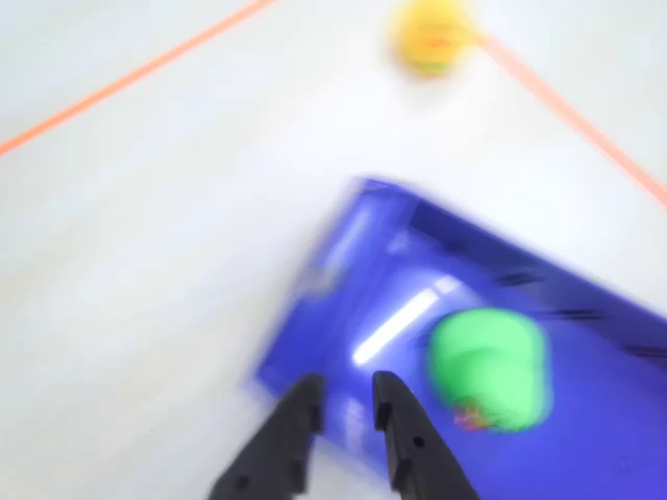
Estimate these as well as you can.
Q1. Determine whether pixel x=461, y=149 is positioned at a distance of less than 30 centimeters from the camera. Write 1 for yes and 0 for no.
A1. 1

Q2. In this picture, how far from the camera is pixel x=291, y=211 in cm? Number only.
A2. 24

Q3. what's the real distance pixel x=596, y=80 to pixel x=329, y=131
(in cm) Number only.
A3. 20

